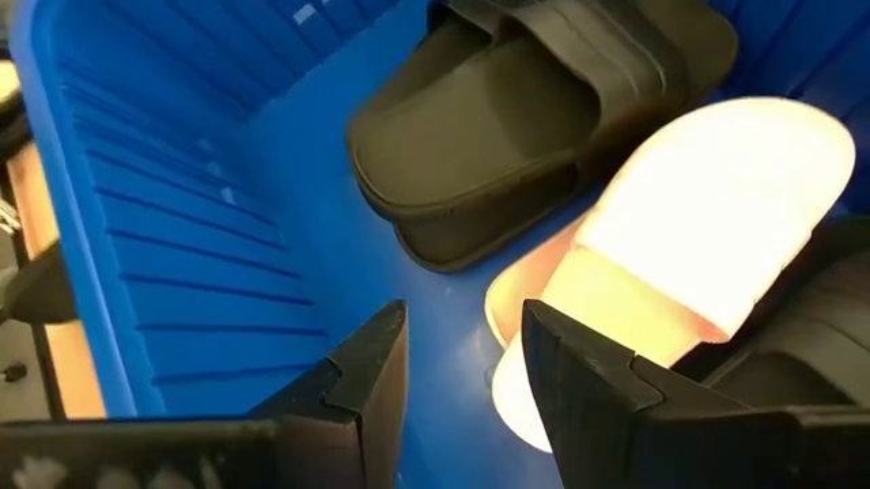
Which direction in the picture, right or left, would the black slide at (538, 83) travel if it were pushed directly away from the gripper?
right
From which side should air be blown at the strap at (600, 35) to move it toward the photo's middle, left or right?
right
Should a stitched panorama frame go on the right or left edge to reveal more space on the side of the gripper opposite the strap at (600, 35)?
left
